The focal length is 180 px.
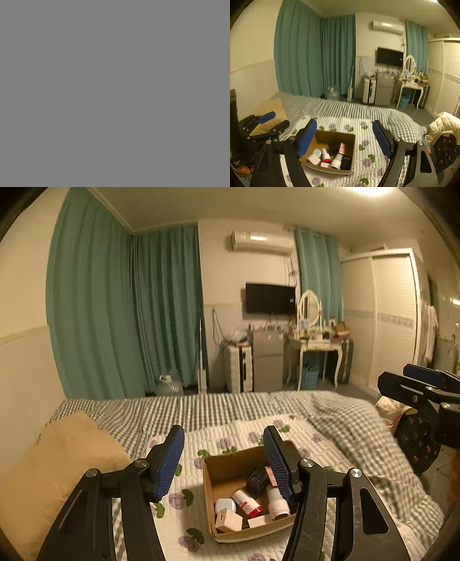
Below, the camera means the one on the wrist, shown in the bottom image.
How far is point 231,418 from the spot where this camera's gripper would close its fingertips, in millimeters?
480

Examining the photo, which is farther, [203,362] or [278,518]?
[203,362]

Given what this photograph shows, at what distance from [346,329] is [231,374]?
168.8 cm

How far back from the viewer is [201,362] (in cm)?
221.0

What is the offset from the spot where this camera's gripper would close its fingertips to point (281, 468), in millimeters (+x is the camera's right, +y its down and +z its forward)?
(30, 8, -55)

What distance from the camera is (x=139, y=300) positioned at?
1808 millimetres

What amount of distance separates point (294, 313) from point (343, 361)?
37.93 inches

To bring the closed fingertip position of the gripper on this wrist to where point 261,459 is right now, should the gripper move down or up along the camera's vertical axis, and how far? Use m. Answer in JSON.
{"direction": "down", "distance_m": 0.144}

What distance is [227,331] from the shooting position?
7.000ft

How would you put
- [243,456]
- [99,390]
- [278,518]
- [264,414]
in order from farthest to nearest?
[99,390] > [264,414] > [243,456] > [278,518]

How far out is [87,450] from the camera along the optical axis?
251 millimetres

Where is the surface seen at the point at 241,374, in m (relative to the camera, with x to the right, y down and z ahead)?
(0.211, -0.084, 1.909)

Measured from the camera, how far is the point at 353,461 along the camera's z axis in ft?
1.08

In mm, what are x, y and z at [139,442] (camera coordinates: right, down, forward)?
(-249, 180, 462)

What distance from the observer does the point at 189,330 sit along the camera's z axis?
6.727 feet

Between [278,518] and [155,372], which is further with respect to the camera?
[155,372]

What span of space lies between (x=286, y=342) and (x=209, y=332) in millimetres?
978

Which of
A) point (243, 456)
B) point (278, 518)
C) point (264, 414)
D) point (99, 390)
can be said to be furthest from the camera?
point (99, 390)

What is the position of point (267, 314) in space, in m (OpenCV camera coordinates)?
(0.580, -0.860, 2.075)

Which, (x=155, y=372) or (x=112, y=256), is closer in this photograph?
(x=112, y=256)

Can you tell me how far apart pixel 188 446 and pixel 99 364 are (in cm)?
106.9

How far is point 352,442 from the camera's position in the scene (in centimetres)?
36.6

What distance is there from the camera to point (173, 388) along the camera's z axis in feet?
6.45

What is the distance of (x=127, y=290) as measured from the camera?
1584 millimetres

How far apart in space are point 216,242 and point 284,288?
1.06m

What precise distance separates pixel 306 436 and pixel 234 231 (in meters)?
2.24

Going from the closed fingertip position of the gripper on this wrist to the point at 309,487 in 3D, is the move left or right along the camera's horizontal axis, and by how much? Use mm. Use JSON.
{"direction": "right", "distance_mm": 36}
